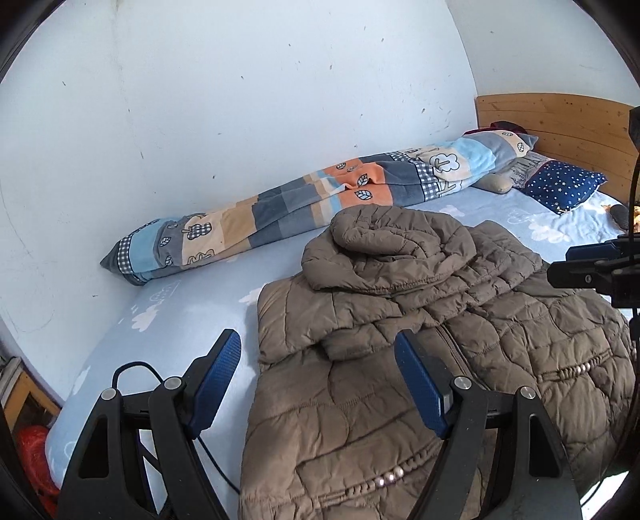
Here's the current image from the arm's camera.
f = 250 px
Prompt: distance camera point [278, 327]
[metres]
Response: 0.328 metres

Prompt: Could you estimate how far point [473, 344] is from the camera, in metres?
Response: 0.243 metres

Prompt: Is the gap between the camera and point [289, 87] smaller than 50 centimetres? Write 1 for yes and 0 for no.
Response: 0

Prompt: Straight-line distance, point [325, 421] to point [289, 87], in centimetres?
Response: 126.8 centimetres

